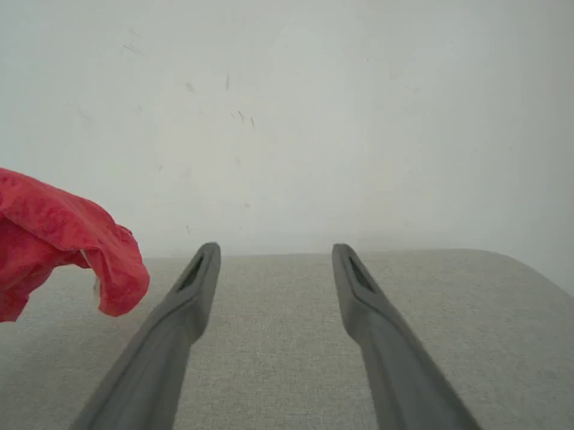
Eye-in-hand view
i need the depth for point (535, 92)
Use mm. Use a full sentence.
Point (535, 92) sits 481 millimeters from the camera.

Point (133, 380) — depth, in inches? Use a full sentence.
The range from the camera to point (133, 380) is 2.4 inches.

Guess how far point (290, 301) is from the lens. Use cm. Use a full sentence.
From the lens, point (290, 301) is about 33.9 centimeters away.

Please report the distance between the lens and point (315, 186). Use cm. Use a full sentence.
The distance between the lens and point (315, 186) is 55.4 centimeters.

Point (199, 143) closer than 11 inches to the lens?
No

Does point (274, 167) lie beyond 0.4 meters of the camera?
Yes

